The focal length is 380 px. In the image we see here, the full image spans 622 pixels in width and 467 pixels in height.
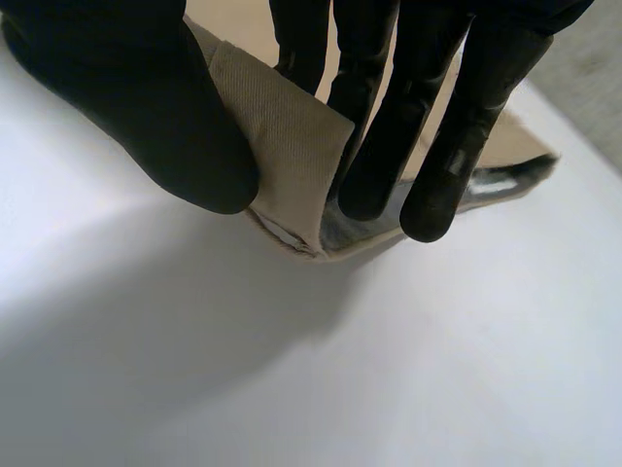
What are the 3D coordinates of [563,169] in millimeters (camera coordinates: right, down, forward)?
(333, -79, 495)

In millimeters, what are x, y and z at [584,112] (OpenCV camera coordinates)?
(417, -177, 570)

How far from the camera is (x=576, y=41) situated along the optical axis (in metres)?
0.550

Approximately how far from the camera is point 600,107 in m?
0.557

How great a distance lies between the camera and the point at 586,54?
0.548 metres

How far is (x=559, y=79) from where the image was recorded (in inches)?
22.76

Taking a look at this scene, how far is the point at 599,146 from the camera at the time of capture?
570mm

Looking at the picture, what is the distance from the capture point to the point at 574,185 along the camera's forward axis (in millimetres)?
486

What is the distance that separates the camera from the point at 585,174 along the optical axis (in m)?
0.514

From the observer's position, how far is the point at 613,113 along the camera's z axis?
549mm

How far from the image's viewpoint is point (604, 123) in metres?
0.558
